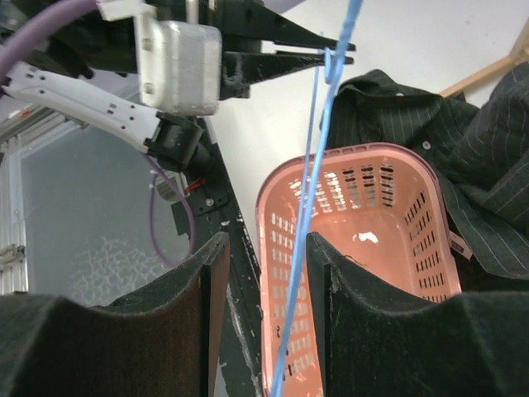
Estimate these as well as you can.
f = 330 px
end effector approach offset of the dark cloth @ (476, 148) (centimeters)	13
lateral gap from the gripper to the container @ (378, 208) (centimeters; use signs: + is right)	17
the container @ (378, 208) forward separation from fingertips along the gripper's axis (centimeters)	22
